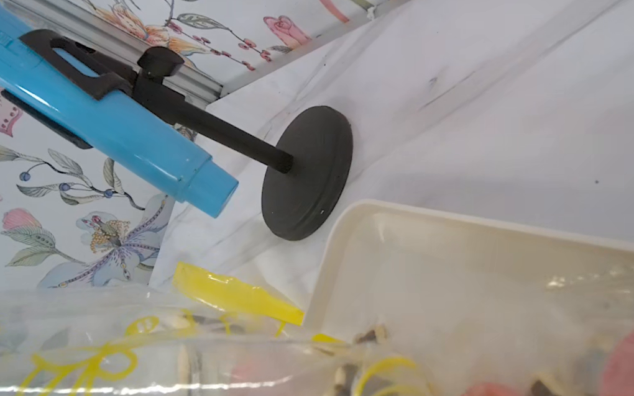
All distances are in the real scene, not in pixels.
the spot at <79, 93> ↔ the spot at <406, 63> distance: 0.20 m
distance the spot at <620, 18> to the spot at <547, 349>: 0.14 m
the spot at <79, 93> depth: 0.22 m
